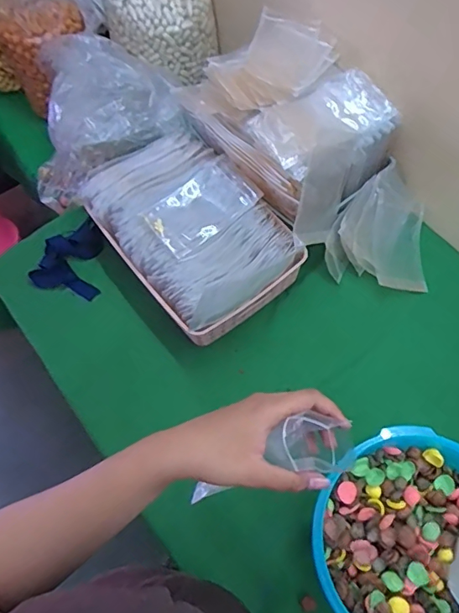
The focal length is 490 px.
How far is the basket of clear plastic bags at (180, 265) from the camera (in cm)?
79.6
